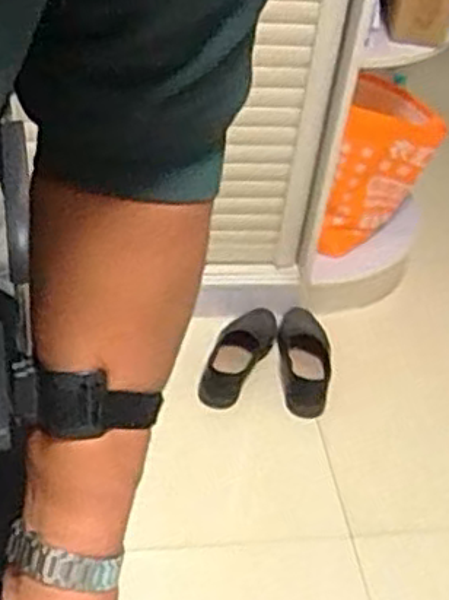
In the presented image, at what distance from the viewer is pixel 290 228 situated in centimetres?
176.1

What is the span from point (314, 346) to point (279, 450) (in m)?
0.240

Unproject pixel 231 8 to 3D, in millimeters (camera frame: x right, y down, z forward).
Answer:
(3, -120, 338)

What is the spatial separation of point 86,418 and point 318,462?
3.843 ft

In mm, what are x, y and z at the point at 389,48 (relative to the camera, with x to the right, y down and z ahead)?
(328, -498, 1634)

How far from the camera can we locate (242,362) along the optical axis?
1.657 meters

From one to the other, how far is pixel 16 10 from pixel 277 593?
129.0 centimetres

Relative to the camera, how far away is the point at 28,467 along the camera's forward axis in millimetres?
456

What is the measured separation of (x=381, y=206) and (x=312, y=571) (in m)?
0.844

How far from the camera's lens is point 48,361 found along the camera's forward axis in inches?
17.29

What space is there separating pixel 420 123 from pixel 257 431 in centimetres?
77.9

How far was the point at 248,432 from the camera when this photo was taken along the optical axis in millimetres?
1603

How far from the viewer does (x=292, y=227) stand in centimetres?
176.0

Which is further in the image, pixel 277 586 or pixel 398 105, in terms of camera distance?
pixel 398 105

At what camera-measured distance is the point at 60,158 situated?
43.1 cm

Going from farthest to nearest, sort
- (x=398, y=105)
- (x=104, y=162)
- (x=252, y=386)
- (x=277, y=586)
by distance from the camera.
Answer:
(x=398, y=105)
(x=252, y=386)
(x=277, y=586)
(x=104, y=162)

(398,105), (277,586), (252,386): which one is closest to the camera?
(277,586)

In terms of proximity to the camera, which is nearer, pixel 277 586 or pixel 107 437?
pixel 107 437

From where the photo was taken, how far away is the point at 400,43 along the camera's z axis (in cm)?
162.7

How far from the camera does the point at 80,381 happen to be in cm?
42.4

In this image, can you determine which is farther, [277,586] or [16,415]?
[277,586]

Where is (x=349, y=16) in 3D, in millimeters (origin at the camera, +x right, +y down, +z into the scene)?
(224, -510, 1484)

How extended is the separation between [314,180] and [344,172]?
5.27 inches
